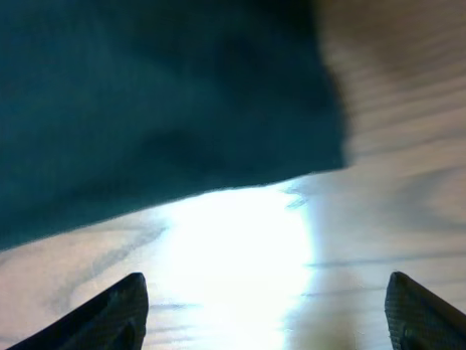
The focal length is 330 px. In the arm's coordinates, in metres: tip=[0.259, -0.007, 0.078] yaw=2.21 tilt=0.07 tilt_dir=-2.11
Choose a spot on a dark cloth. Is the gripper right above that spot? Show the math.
Dark cloth: at (133, 104)
Going straight down, the gripper lands at: (270, 182)
Error right in the picture ≈ -0.071 m
Error up in the picture ≈ 0.043 m
Picture right, in the arm's axes = (cos(yaw), sin(yaw)) = (cos(2.21), sin(2.21)) = (-0.597, 0.803)
Picture up, in the arm's axes = (-sin(yaw), cos(yaw)) = (-0.803, -0.597)
Move = error right × picture right + error up × picture up = -0.071 × (-0.597, 0.803) + 0.043 × (-0.803, -0.597) = (0.008, -0.083) m
Target = tip + move = (0.259, -0.007) + (0.008, -0.083) = (0.267, -0.090) m
Distance to move = √(0.008² + (-0.083)²) = 0.083 m
Lined up (within 0.02 m)? 0.083 ≥ 0.02, so no
